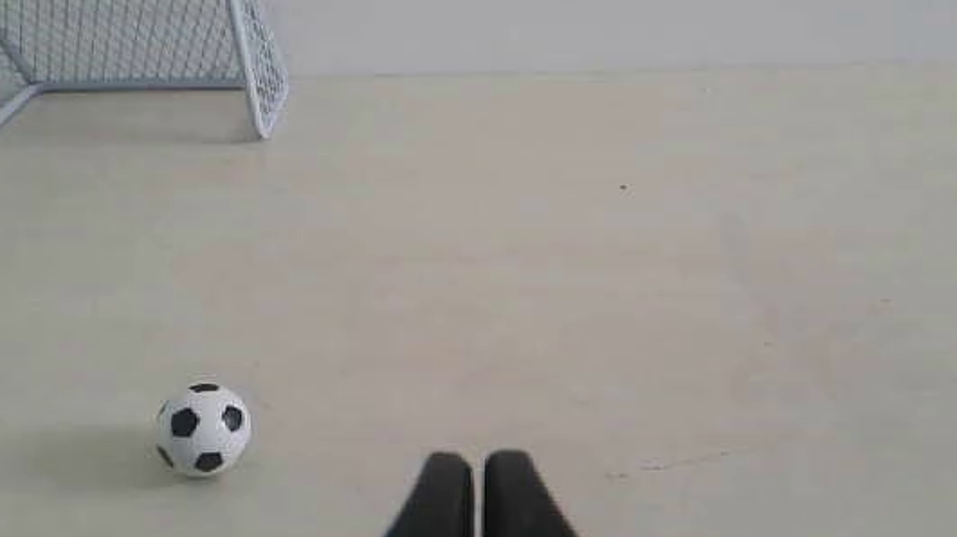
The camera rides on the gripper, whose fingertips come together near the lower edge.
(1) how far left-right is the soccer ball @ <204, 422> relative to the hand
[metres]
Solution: Left: 0.104 metres
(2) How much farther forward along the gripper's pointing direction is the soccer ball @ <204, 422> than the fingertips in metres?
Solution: 0.196 metres
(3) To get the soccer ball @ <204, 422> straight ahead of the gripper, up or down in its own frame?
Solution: Down
